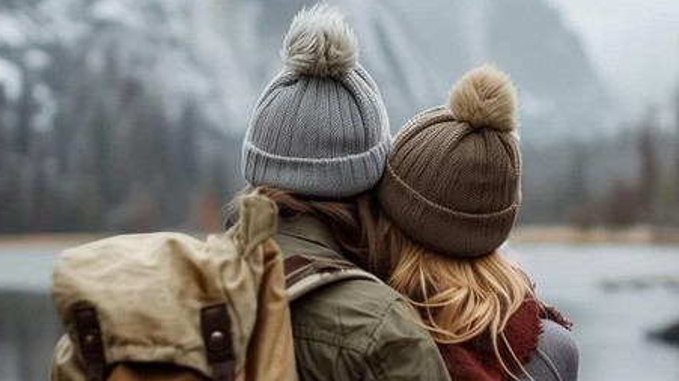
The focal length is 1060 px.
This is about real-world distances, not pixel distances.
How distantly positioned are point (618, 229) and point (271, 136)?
251 feet

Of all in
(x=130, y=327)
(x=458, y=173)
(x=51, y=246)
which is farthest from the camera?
(x=51, y=246)

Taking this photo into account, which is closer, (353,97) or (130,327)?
(130,327)

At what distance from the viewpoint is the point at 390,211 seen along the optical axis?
1.78m

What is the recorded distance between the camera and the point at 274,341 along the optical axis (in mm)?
1436

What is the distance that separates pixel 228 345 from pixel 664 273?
43.4 m

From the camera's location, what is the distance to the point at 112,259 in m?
1.42

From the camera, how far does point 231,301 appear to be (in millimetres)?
1400

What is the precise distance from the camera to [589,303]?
31.4 meters

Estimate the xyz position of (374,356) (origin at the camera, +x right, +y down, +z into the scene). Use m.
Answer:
(0.05, 0.23, 1.50)

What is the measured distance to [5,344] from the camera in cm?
2328

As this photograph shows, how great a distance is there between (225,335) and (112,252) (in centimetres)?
19

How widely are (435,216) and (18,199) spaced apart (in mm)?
80435

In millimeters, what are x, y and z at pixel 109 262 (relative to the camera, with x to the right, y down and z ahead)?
(-296, 95, 1419)

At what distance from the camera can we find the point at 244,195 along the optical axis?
65.2 inches

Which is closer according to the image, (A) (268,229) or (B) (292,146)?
(A) (268,229)

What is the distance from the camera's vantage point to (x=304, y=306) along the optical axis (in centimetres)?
154

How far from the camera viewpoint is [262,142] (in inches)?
70.6

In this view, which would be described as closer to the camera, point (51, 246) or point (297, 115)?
point (297, 115)

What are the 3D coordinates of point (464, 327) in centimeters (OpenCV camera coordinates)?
(20, 22, 166)

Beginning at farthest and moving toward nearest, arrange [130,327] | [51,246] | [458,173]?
1. [51,246]
2. [458,173]
3. [130,327]

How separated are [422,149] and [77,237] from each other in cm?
7979

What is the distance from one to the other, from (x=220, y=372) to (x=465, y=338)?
0.43 meters
